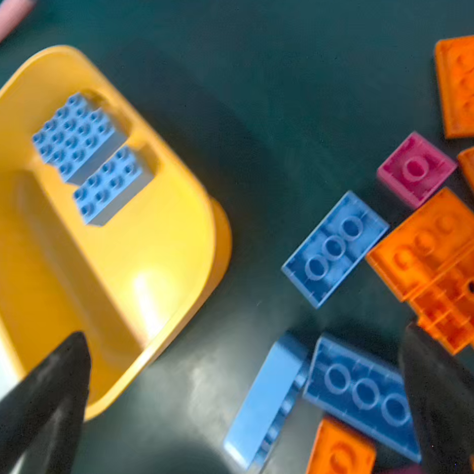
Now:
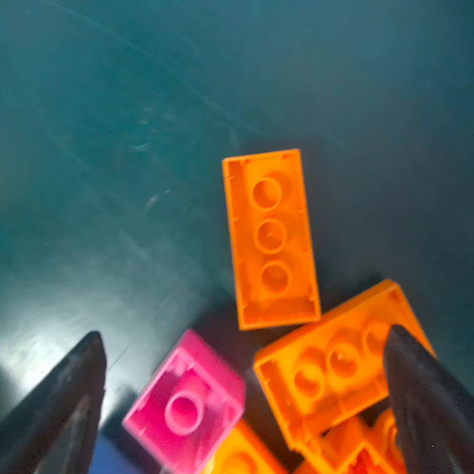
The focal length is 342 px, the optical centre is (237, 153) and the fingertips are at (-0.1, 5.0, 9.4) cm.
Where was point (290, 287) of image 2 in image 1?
out of view
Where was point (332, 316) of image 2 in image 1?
out of view
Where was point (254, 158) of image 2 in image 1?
[456, 42]
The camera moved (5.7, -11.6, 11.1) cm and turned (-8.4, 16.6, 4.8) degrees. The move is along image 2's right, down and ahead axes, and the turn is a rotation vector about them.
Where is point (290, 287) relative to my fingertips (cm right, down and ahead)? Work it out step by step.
Same point in image 1: out of view, so can't triangulate
Depth by eye ≈ 13.2 cm
Right of the camera ≈ 2.1 cm
Down from the camera ≈ 4.9 cm
From the fingertips = (right, down, depth) - fingertips = (2.1, 4.9, 13.2) - (-0.1, 5.0, 9.4) = (2.2, -0.1, 3.8) cm
Would the fingertips close on that exact spot? no
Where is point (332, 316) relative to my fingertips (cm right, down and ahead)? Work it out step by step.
Same point in image 1: out of view, so can't triangulate
Depth by eye ≈ 13.4 cm
Right of the camera ≈ 3.8 cm
Down from the camera ≈ 6.0 cm
From the fingertips = (right, down, depth) - fingertips = (3.8, 6.0, 13.4) - (-0.1, 5.0, 9.4) = (3.9, 1.0, 4.0) cm
Would the fingertips close on that exact spot? no
